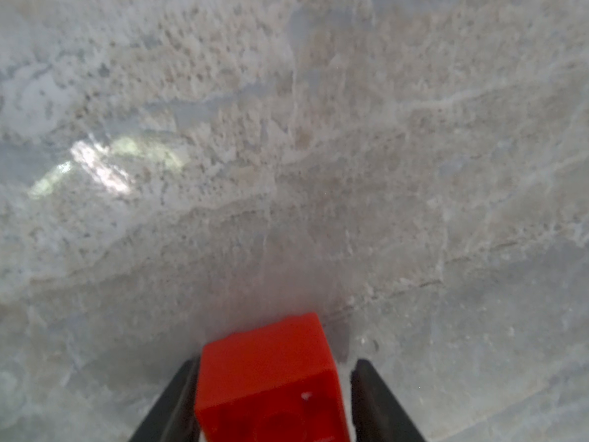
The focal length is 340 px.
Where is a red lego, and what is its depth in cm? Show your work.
Position in the image: (240, 399)
Endpoints: (198, 421), (340, 393)
Size in the image = sqrt((340 - 198)**2 + (421 - 393)**2) = 145 px
True size ~ 3.3 cm
Distance = focal length * true size / size in the image = 340 * 3.3 / 145 = 7.7 cm
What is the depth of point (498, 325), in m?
0.105
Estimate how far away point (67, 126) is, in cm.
7.6
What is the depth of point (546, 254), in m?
0.101
